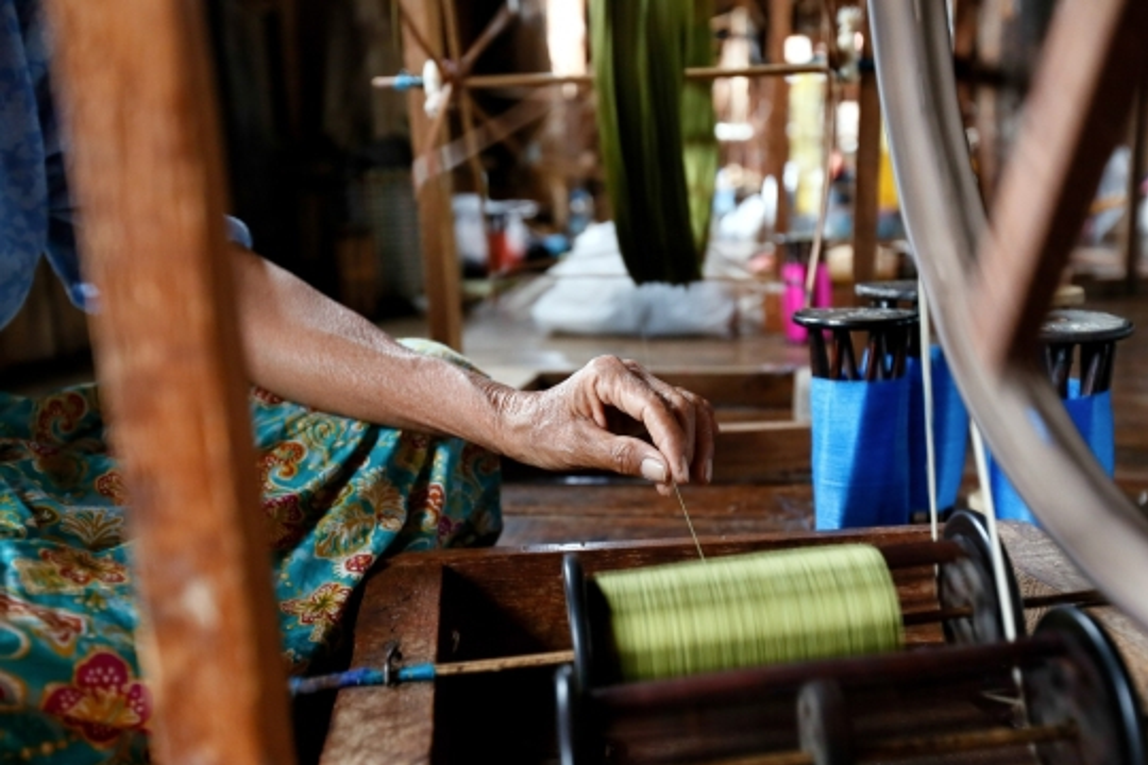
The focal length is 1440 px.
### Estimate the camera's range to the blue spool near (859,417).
1.36 metres

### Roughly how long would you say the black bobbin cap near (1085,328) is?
0.08 metres

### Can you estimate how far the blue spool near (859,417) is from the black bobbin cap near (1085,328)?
0.22 metres

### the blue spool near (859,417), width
0.09 metres

